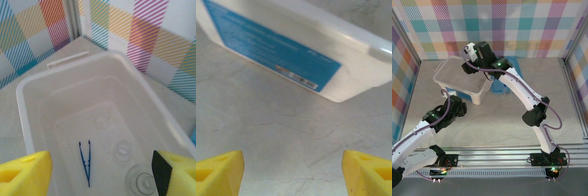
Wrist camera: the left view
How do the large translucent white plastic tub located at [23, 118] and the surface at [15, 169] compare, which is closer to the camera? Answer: surface at [15, 169]
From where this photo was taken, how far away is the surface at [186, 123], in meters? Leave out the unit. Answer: 0.44
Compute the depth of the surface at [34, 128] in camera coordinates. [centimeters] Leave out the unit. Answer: 28
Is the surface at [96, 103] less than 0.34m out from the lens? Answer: No.
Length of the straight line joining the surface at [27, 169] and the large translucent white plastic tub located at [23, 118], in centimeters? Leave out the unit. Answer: 23
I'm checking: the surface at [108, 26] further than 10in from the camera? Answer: Yes.
